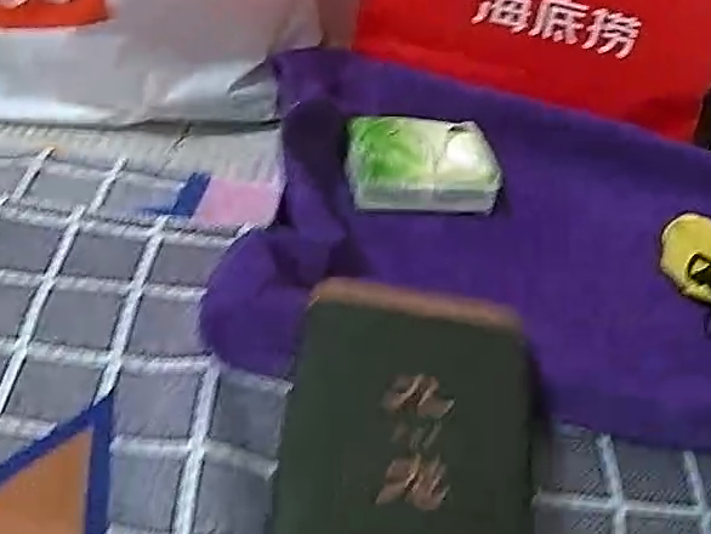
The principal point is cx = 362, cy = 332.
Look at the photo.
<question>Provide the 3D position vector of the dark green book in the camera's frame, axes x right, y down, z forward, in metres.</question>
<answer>(0.014, 0.033, 0.213)</answer>
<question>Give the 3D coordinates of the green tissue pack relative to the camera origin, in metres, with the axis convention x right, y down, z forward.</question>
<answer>(0.035, -0.101, 0.375)</answer>
